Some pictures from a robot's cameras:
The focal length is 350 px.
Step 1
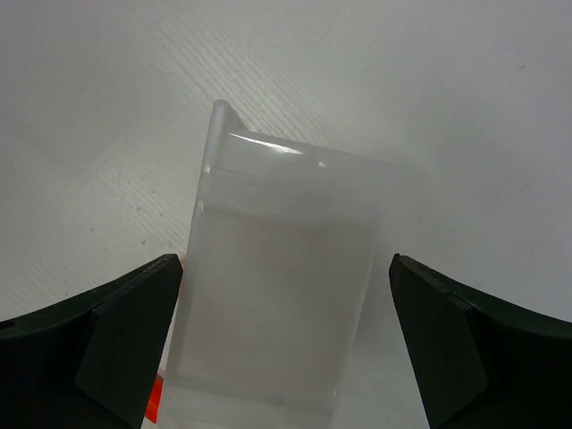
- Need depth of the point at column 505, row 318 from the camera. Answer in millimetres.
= 77
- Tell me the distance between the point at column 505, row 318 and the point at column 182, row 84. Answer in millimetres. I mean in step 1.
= 240
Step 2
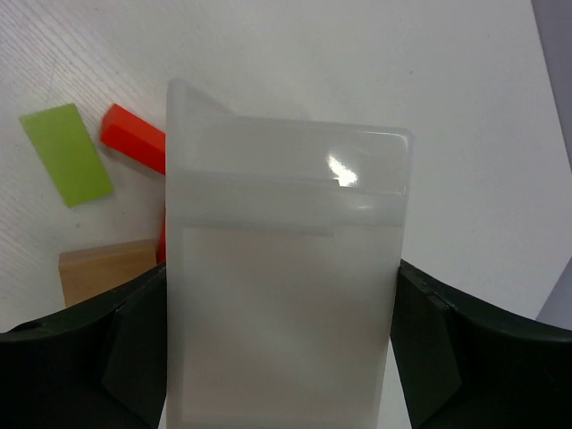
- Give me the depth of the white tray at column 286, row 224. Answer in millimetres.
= 111
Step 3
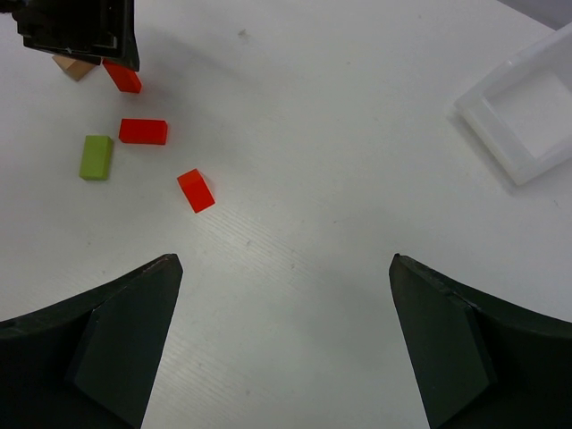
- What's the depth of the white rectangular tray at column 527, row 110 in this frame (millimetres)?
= 441
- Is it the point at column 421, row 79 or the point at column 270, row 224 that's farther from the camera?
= point at column 421, row 79
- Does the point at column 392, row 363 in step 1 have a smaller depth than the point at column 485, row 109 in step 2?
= yes
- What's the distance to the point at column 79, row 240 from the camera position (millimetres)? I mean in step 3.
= 372
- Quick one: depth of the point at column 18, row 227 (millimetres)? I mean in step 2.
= 191
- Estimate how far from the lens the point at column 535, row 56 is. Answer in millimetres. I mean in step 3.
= 406
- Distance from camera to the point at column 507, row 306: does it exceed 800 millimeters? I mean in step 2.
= no
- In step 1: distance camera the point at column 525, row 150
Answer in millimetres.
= 254
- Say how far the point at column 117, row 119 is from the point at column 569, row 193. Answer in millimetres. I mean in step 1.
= 336
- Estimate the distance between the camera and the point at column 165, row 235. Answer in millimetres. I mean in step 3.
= 378
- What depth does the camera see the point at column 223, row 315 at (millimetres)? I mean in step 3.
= 358
